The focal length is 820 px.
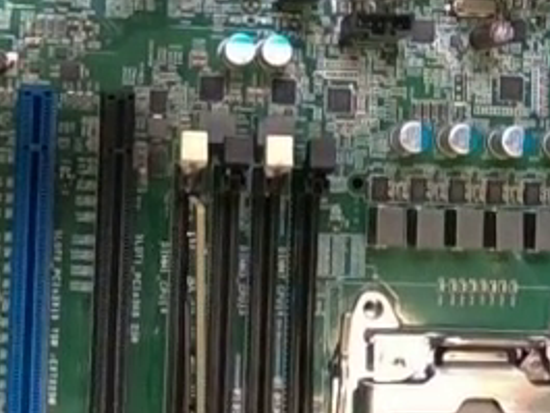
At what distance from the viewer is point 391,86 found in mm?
222

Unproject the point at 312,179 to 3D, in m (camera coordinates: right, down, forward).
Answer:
(0.009, -0.007, 0.205)

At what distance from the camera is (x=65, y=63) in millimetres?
204

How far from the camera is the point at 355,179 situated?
22.0cm

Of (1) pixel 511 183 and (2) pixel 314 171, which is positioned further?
(1) pixel 511 183

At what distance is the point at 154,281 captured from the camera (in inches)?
8.27

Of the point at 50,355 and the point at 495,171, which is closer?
the point at 50,355

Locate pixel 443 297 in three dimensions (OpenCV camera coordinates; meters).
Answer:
(0.043, 0.024, 0.226)

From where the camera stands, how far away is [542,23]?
0.23m

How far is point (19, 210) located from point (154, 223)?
3.5 centimetres

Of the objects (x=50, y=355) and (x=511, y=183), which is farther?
(x=511, y=183)

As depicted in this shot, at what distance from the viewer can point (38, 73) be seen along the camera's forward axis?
20.3 cm

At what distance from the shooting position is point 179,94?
0.690 ft

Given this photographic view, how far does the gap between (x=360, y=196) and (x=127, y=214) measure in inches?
2.41

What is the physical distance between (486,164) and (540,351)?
0.166ft

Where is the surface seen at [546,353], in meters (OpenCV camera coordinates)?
(0.069, 0.038, 0.227)

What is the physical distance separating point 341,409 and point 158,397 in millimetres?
46

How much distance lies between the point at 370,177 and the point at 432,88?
0.095 feet

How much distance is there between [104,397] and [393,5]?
12.6cm

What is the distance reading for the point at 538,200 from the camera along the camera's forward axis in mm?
229

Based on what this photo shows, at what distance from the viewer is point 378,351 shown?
21.9cm
